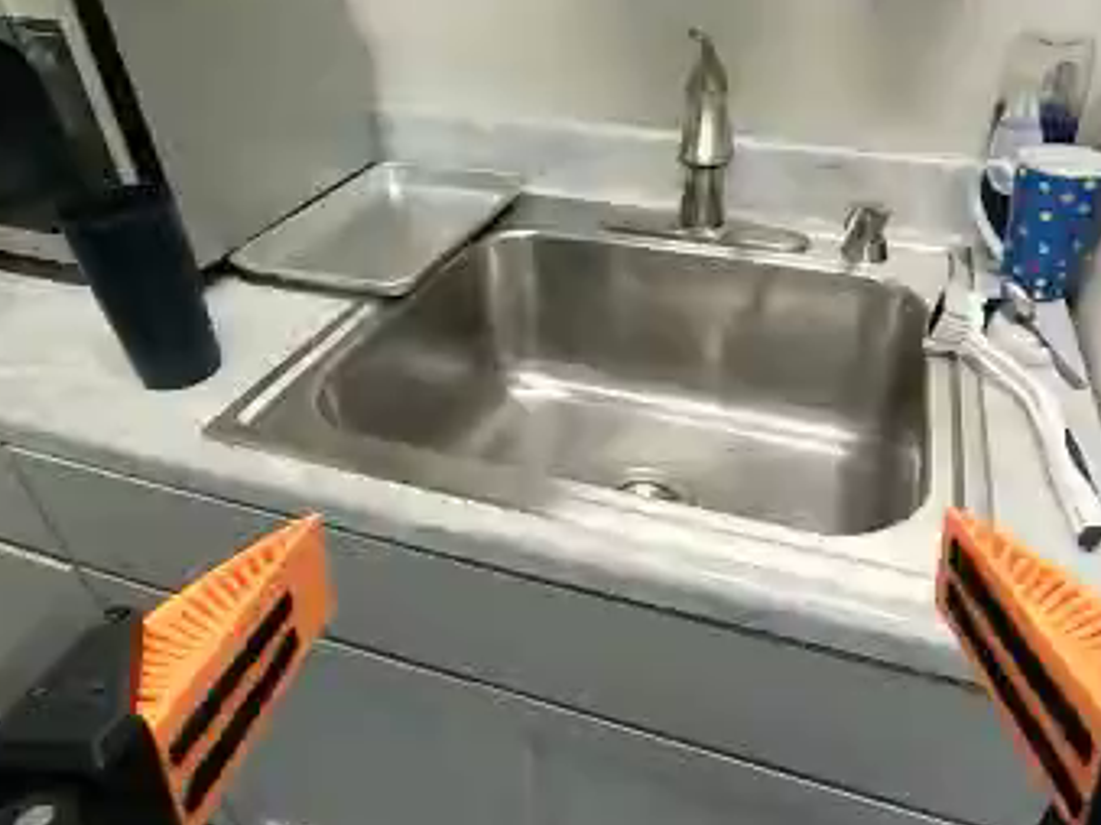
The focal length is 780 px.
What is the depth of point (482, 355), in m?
1.019
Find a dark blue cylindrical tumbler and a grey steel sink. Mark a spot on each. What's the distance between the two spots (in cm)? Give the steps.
Dark blue cylindrical tumbler: pixel (147, 287), depth ≈ 66.5 cm
Grey steel sink: pixel (680, 375), depth ≈ 100.7 cm
Offset across the image ≈ 48.7 cm
Depth offset = 100.7 - 66.5 = 34.2 cm
Total distance = sqrt(offset across the image^2 + depth offset^2) = sqrt(48.7^2 + 34.2^2) = 59.5 cm
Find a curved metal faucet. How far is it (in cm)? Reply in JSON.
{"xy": [703, 131], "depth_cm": 88.1}
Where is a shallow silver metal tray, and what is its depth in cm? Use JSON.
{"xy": [378, 228], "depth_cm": 98.2}
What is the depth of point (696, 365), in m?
1.000
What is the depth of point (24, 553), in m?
0.837
